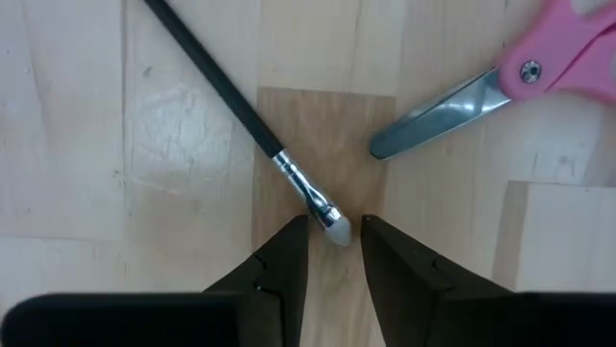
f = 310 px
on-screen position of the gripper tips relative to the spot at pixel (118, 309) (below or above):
above
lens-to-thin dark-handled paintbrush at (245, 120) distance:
10 cm
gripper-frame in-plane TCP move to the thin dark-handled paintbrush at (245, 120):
3 cm to the left, 4 cm up
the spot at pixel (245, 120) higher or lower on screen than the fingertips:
higher
